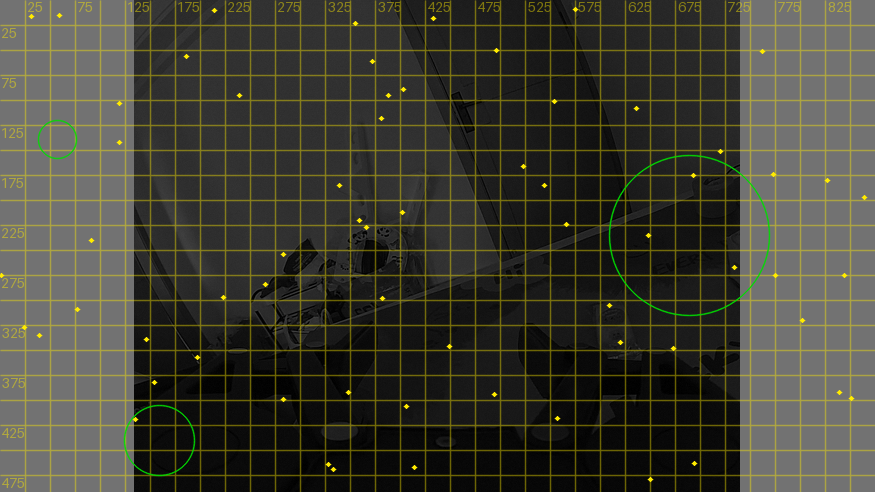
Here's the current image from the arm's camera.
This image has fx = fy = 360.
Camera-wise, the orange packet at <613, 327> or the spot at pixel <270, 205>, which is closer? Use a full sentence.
Comparing how far the orange packet at <613, 327> and the spot at pixel <270, 205> are from the camera, the nearer is the orange packet at <613, 327>.
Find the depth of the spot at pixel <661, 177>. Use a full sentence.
Judging by eye, the spot at pixel <661, 177> is 1.37 m from the camera.
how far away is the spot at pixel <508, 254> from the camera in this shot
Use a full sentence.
The camera is separated from the spot at pixel <508, 254> by 2.11 m.
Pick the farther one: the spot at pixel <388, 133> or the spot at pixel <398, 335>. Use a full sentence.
Comparing the spot at pixel <398, 335> and the spot at pixel <388, 133>, the more distant object is the spot at pixel <388, 133>.
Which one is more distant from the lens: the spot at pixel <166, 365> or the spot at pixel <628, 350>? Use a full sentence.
Between the spot at pixel <166, 365> and the spot at pixel <628, 350>, the one lying at greater depth is the spot at pixel <166, 365>.
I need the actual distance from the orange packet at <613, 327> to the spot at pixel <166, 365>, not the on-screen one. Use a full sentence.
The 3D distance between the orange packet at <613, 327> and the spot at pixel <166, 365> comes to 3.01 m.
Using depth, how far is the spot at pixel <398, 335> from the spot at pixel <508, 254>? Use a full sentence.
A straight line from the spot at pixel <398, 335> to the spot at pixel <508, 254> would be 1.62 m long.
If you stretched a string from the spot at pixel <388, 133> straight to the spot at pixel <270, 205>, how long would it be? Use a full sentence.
Measured point to point, the spot at pixel <388, 133> and the spot at pixel <270, 205> are 0.90 m apart.
